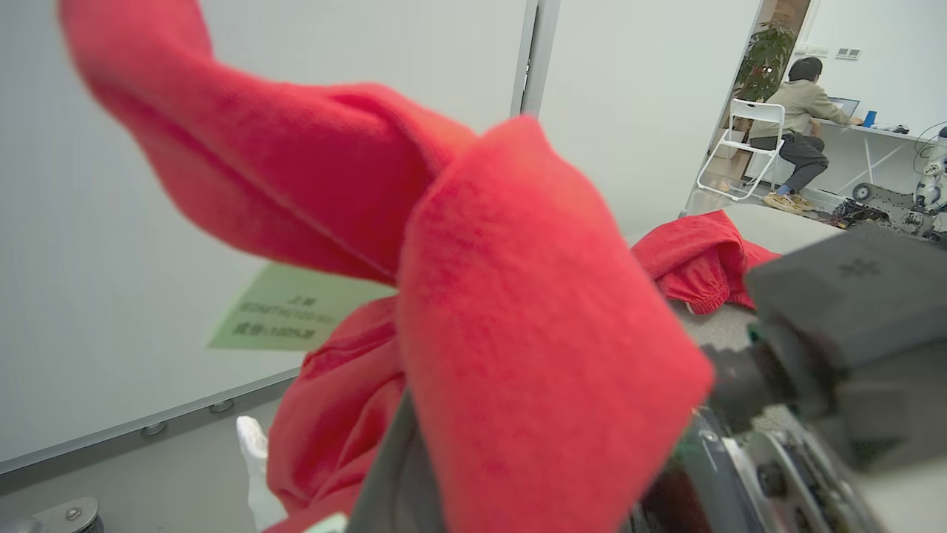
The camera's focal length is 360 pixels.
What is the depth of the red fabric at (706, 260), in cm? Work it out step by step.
Actual size ≈ 11.2 cm
Edges: (676, 299), (734, 226)
Apparent size = √((734 − 676)² + (299 − 226)²) = 93 px
Distance from the camera = focal length × actual size ÷ apparent size = 360 × 11.2 ÷ 93 = 43.4 cm
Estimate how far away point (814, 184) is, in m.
3.082
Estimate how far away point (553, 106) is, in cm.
79.3
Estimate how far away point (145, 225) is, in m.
0.433
